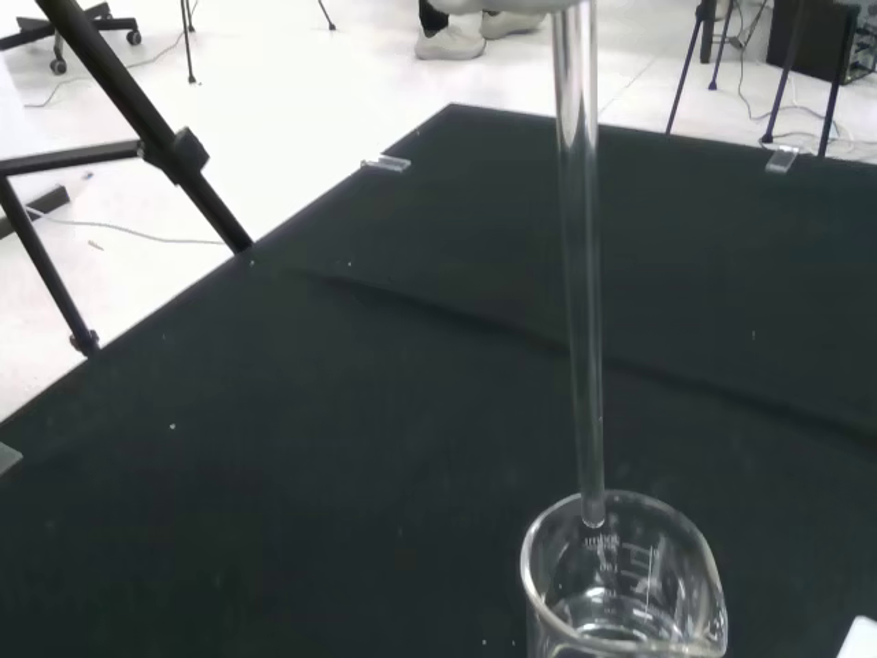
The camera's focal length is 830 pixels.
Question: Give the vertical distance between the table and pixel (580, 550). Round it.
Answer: roughly 7 cm

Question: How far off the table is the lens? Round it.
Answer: roughly 35 cm

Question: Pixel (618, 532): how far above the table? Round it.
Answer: roughly 8 cm

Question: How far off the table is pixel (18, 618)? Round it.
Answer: roughly 0 cm

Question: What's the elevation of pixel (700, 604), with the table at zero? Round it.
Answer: roughly 8 cm

